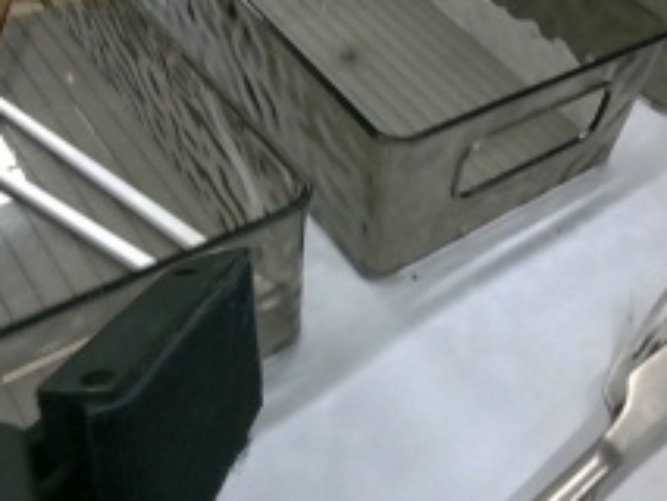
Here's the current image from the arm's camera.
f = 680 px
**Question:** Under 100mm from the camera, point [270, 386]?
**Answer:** No.

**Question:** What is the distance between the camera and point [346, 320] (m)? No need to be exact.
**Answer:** 0.26m.

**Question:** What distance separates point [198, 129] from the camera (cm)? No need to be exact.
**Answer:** 26cm.

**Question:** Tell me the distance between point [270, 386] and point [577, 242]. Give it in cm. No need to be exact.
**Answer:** 15cm.

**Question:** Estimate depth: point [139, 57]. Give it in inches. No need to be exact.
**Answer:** 11in.

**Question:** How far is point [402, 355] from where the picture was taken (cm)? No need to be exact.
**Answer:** 25cm.

